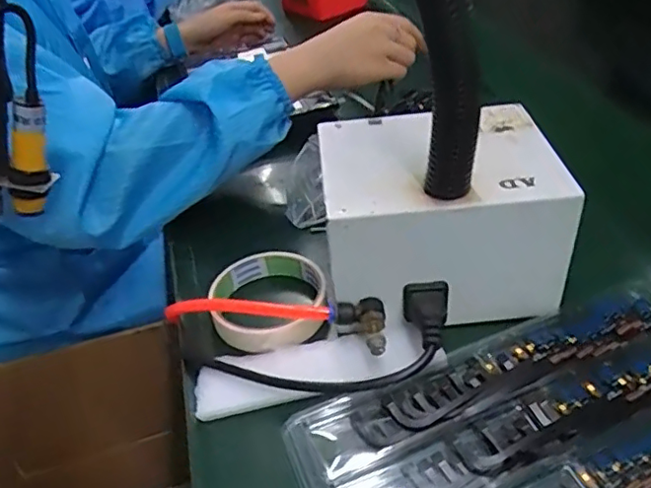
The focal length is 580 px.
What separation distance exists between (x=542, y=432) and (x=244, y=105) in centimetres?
34.0

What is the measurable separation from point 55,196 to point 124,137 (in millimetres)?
74

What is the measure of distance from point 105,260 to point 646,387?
1.821 feet

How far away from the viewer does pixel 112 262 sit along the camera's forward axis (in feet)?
2.221

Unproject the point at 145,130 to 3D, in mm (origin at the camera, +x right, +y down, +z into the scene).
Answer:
(-153, -96, 497)

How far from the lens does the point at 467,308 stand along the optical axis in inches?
15.68

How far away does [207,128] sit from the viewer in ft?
1.665

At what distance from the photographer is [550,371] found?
1.184ft

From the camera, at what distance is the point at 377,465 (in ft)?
1.067

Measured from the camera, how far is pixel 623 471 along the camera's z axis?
31.3 centimetres

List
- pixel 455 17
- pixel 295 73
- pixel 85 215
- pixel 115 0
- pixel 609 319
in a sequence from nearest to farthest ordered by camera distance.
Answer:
pixel 455 17, pixel 609 319, pixel 85 215, pixel 295 73, pixel 115 0

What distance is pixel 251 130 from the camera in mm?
490

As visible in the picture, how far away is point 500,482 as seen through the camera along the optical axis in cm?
31.2

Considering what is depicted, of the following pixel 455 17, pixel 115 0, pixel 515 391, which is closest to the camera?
pixel 455 17

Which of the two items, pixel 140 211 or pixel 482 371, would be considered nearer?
pixel 482 371

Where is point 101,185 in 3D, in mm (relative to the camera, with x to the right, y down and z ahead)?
(-185, -48, 482)

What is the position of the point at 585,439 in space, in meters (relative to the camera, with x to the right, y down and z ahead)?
(0.144, 0.109, 0.324)

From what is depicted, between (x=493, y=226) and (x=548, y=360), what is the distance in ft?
0.306

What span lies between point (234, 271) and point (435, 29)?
9.56 inches

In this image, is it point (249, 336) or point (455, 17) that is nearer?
point (455, 17)

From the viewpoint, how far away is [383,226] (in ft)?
1.153

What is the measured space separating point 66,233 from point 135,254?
0.632 ft

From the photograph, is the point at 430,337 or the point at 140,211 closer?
the point at 430,337
